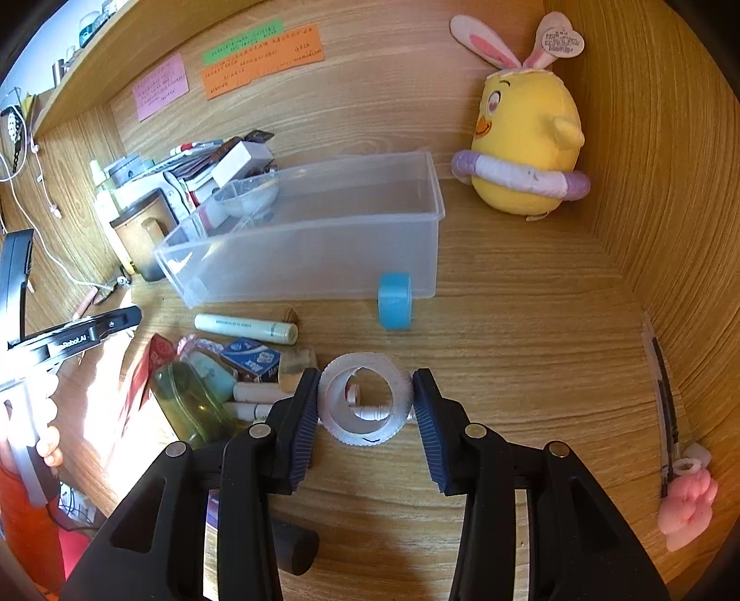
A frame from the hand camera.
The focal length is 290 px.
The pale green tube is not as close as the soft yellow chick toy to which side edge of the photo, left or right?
right
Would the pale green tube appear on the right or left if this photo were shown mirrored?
right
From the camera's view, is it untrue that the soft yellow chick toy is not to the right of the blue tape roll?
yes
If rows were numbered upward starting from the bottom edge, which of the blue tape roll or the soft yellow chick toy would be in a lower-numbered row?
the blue tape roll
